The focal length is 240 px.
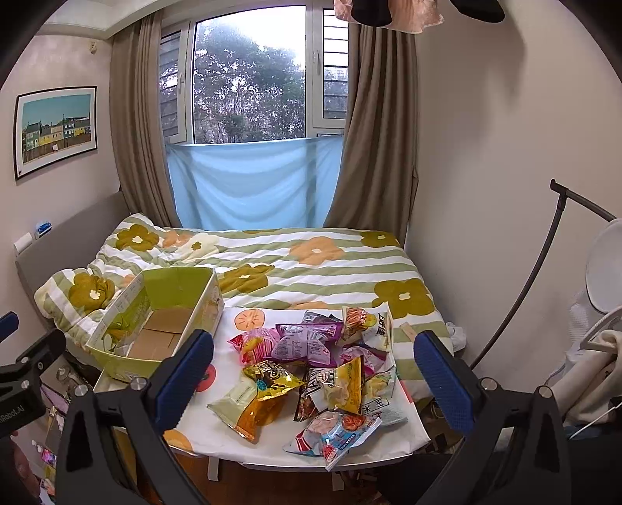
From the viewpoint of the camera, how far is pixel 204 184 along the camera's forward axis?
1.574 m

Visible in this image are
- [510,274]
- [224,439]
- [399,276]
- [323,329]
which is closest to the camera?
[224,439]

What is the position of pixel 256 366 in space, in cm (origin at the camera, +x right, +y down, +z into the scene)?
(-9.9, 18.6, 39.8)

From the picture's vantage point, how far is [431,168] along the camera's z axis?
1.113m

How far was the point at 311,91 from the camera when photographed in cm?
123.9

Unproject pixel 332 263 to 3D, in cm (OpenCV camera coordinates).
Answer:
(10.8, -0.2, 118.0)

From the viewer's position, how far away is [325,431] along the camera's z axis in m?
0.288

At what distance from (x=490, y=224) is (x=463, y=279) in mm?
284

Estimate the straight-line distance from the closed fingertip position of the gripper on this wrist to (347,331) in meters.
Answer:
0.383

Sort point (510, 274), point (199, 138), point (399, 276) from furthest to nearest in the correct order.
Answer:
point (199, 138) > point (399, 276) > point (510, 274)

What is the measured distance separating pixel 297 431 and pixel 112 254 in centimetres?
137.7

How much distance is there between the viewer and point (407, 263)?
1.155 m

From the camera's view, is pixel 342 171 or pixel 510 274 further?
pixel 342 171

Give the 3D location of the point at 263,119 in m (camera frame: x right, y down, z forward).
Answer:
(-0.315, -0.973, 1.362)

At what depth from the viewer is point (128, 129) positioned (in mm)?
1037

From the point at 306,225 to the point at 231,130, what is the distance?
2.981 ft

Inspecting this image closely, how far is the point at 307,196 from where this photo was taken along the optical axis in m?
1.678

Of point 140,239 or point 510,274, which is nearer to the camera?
point 510,274

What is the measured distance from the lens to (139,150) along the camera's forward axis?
1.151 m

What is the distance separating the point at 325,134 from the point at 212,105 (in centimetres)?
81.8

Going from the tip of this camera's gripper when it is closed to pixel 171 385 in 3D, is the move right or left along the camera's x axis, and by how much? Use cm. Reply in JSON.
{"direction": "left", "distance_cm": 5.7}

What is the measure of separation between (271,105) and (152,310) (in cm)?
140.8

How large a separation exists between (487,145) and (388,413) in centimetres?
92.1

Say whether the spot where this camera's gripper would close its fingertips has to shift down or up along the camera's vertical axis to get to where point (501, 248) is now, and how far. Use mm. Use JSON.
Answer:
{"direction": "up", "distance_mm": 92}

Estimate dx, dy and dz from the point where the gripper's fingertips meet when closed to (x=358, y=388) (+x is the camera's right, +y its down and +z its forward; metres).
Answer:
(0.074, 0.158, 0.205)

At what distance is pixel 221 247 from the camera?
51.69 inches

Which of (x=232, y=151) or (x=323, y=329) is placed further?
(x=232, y=151)
